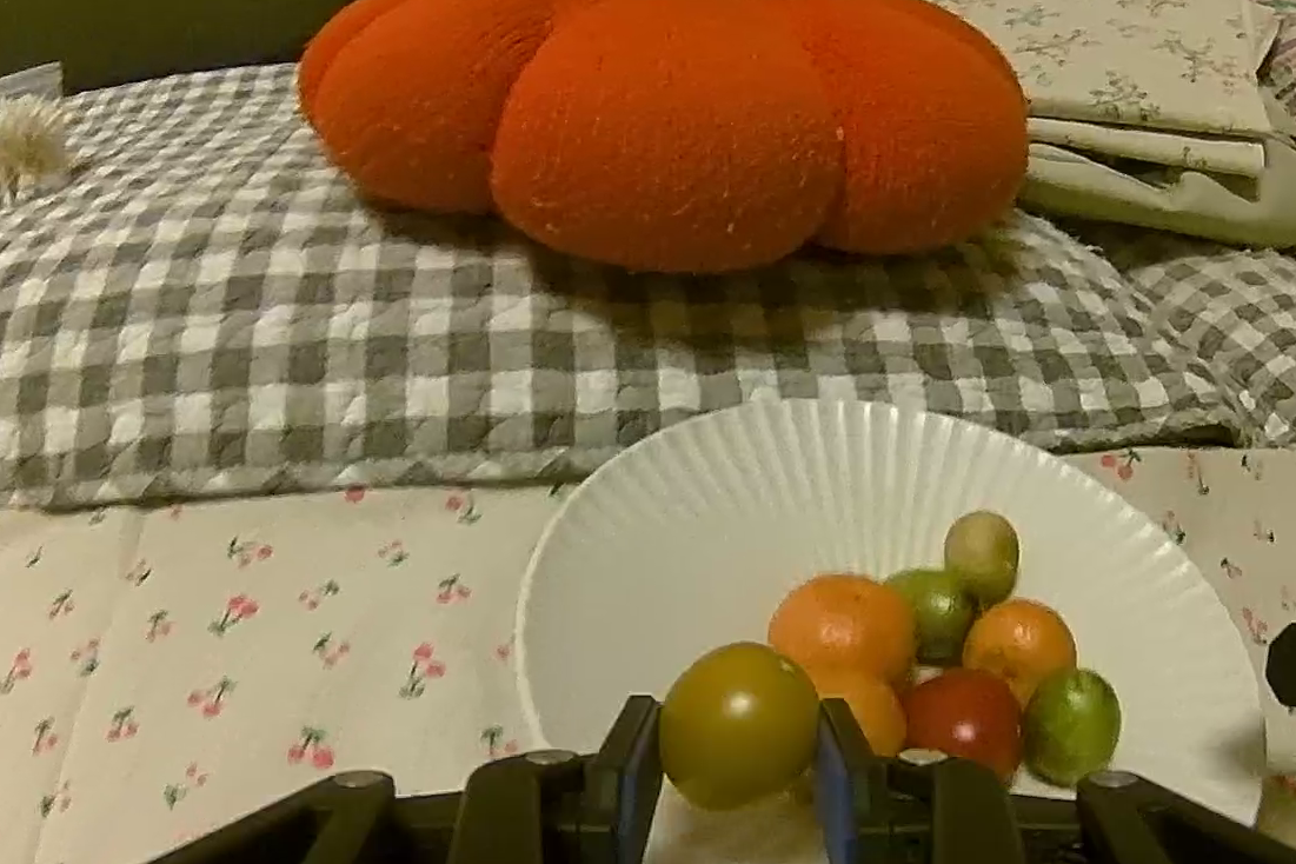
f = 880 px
Q: If a caption for this image read 'the green lime is on the left, the large orange fruit located at 842,629 is on the right', would the caption contain an error?
A: yes
Q: If the green-brown tomato located at 739,725 were put where the large orange fruit located at 842,629 is and the large orange fruit located at 842,629 where the green-brown tomato located at 739,725 is, would the large orange fruit located at 842,629 be moving toward the camera?
A: yes
Q: If a robot used the green-brown tomato located at 739,725's position as its estimate of where the yellowish-green fruit located at 983,555 is, which way would that estimate be off in the image, right or left?
A: left
Q: If the gripper were directly over the red tomato located at 965,719 but should be over the green-brown tomato located at 739,725, which way should it shift to correct the error, right or left?
A: left
Q: Lowering the maximum range of a depth filter until one of the green-brown tomato located at 739,725 or the yellowish-green fruit located at 983,555 is dropped, which goes first?
A: the yellowish-green fruit
Q: If a tape measure were stretched from the green lime to the large orange fruit located at 842,629, which way would it unroll in the image, left or right?
A: left
